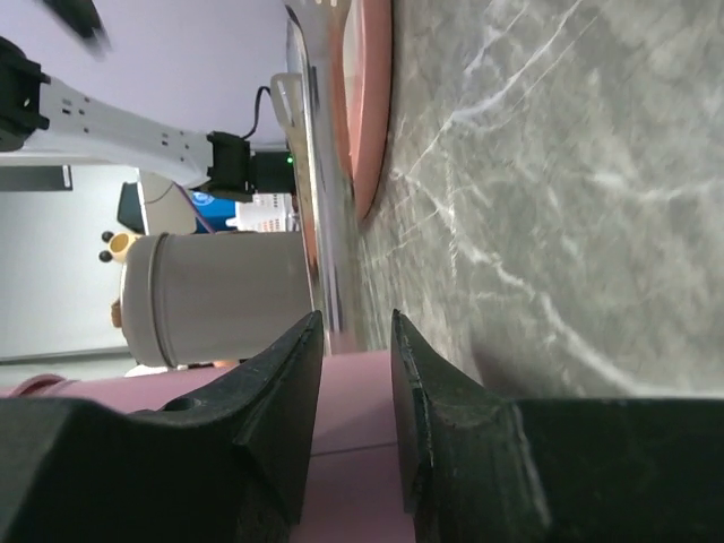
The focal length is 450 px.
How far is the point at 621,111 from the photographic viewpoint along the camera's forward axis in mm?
81

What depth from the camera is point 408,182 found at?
7.85 inches

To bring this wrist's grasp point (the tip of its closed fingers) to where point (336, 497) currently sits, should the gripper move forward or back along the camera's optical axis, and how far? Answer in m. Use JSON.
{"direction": "back", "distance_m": 0.027}

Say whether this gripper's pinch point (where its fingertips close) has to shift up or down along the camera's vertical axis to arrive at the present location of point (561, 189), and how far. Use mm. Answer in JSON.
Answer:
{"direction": "up", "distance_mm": 36}

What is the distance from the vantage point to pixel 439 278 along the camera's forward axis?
0.170 metres

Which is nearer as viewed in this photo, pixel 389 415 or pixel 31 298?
pixel 389 415

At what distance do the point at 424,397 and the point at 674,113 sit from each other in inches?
2.48

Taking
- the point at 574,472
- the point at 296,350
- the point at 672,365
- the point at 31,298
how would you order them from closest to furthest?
1. the point at 574,472
2. the point at 672,365
3. the point at 296,350
4. the point at 31,298

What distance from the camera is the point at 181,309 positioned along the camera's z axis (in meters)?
0.315

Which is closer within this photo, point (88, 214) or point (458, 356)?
point (458, 356)

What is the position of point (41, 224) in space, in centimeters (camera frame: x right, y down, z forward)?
(-215.7, -29.3, 288.3)

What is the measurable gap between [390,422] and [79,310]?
336.0cm

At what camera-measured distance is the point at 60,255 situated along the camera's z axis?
2890mm

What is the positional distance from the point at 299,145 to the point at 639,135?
26.4 centimetres

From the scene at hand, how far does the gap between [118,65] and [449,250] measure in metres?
0.857

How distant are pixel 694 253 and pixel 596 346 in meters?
0.029

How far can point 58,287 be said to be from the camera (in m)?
2.872

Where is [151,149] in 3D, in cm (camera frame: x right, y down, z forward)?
(-25.7, -14.0, 51.8)

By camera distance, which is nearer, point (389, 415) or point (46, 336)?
point (389, 415)

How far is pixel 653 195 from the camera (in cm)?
7.5

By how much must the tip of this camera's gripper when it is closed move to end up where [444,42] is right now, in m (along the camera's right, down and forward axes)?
(0.031, -0.098, 0.005)

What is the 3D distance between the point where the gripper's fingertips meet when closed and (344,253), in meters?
0.087

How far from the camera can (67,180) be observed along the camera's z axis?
3.574 ft

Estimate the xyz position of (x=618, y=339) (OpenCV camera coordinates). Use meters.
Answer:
(0.047, 0.013, 0.084)

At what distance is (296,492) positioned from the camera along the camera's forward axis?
0.100m

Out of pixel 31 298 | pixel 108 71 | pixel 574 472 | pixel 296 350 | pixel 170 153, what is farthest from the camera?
pixel 31 298

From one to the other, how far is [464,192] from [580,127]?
56 mm
